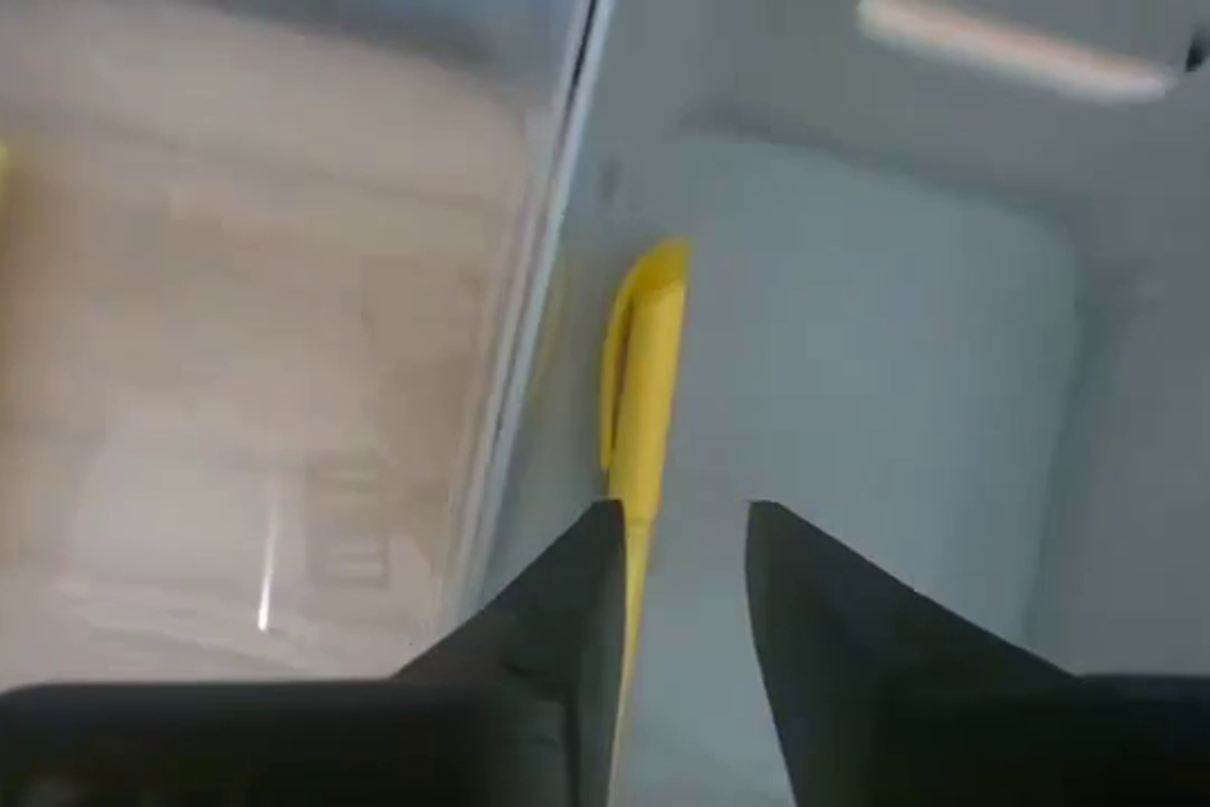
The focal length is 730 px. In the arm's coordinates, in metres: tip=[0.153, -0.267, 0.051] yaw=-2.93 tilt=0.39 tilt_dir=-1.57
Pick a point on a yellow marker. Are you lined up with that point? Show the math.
Yellow marker: pixel (644, 368)
Spot straight below the gripper: (644, 493)
Offset right in the picture ≈ -0.002 m
Offset up in the picture ≈ 0.028 m
Picture right, in the arm's axes = (cos(yaw), sin(yaw)) = (cos(-2.93), sin(-2.93)) = (-0.978, -0.210)
Picture up, in the arm's axes = (-sin(yaw), cos(yaw)) = (0.210, -0.978)
Move = offset right × picture right + offset up × picture up = -0.002 × (-0.978, -0.210) + 0.028 × (0.210, -0.978) = (0.008, -0.027) m
Target = tip + move = (0.153, -0.267) + (0.008, -0.027) = (0.161, -0.294) m
Distance to move = √(0.008² + (-0.027)²) = 0.028 m
Lined up (within 0.02 m)? 0.028 ≥ 0.02, so no
